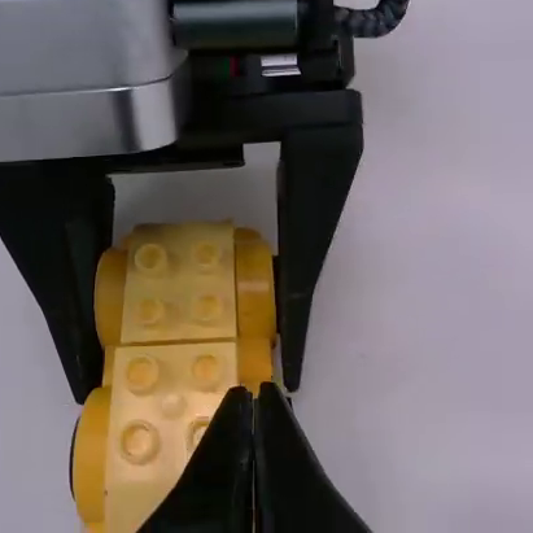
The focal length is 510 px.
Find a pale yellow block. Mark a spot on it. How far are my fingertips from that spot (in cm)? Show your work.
Where the fingertips would meet: at (255, 414), depth ≈ 9.5 cm
Pale yellow block: at (179, 292), depth ≈ 14.6 cm
Ahead = object depth - fingertip depth = 14.6 - 9.5 = 5.1 cm
Right of the fingertips ≈ -2.1 cm
Down from the fingertips ≈ -1.6 cm
Distance = √(ahead² + right² + down²) = √(5.1² + (-2.1)² + (-1.6)²) = 5.7 cm
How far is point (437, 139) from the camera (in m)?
0.239
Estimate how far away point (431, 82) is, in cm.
26.1
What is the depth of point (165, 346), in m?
0.137
